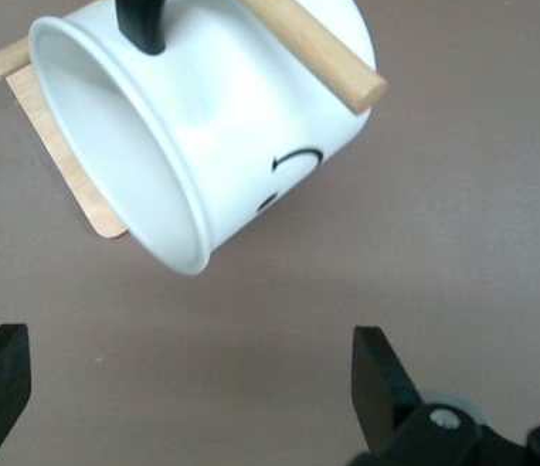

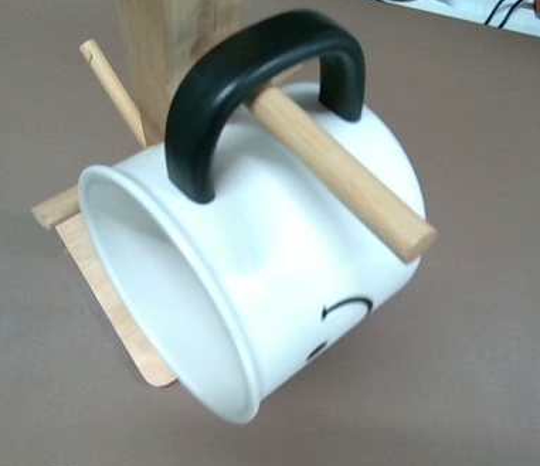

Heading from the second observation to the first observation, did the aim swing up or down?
down
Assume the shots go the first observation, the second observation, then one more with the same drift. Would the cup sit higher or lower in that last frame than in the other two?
lower
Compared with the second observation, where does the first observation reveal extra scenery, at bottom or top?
bottom
